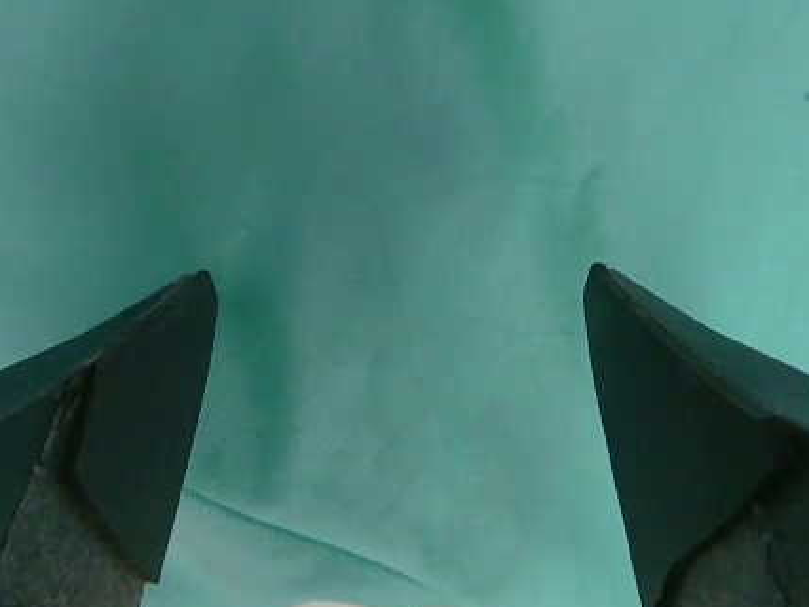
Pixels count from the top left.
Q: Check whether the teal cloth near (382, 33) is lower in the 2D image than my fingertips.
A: no
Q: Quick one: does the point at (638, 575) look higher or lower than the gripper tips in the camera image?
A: lower
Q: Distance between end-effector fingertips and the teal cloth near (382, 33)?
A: 6.2 centimetres
